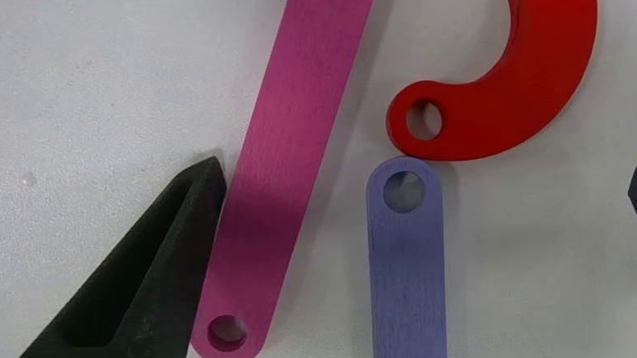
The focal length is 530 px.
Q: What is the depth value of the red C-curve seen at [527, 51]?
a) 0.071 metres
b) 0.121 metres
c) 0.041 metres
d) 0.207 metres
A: b)
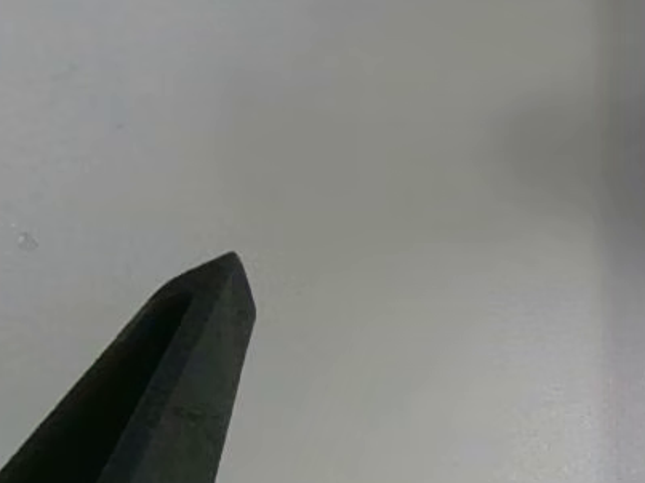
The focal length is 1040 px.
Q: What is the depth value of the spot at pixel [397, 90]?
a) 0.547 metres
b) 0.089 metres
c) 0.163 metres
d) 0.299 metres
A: c)
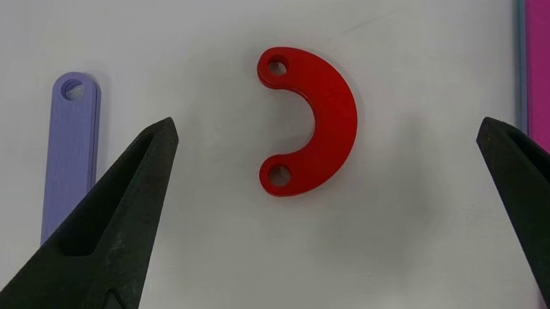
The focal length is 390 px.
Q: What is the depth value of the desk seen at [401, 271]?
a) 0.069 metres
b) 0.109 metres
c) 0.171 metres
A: c)
